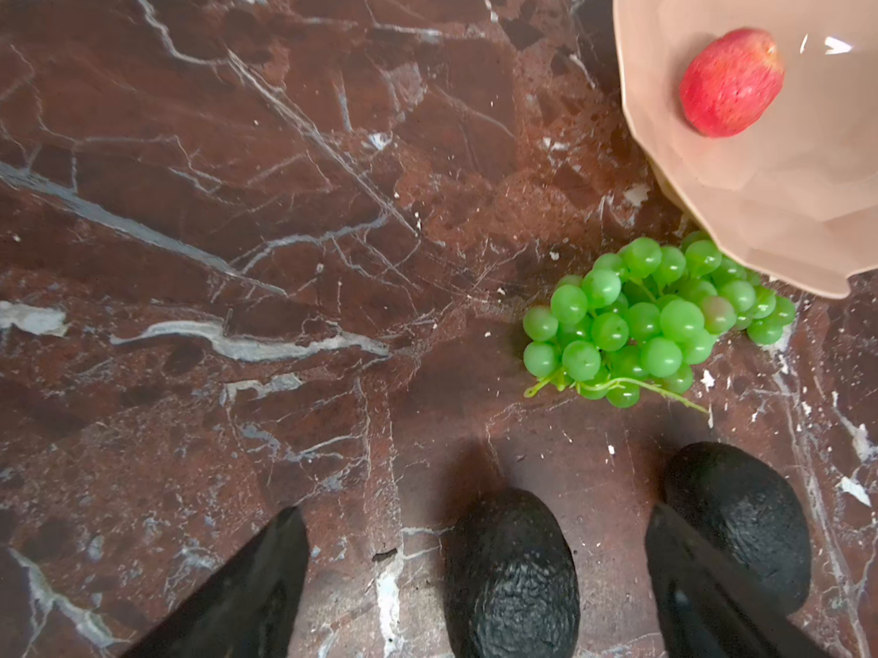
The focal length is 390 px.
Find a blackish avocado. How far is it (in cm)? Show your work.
Pixel: (510, 564)
Endpoints: (446, 573), (575, 573)
Span in the image = 575 - 446 = 129 px
True span ≈ 5.5 cm
Distance = focal length × true span / span in the image = 390 × 5.5 / 129 = 16.6 cm
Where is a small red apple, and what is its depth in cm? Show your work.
Pixel: (736, 74)
Endpoints: (702, 51), (763, 111)
Span in the image = √((763 - 702)² + (111 - 51)²) = 86 px
True span ≈ 5.3 cm
Distance = focal length × true span / span in the image = 390 × 5.3 / 86 = 24.0 cm
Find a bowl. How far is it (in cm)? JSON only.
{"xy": [799, 193], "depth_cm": 28.5}
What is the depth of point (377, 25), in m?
0.246
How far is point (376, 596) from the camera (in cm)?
19.2
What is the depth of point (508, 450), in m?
0.219
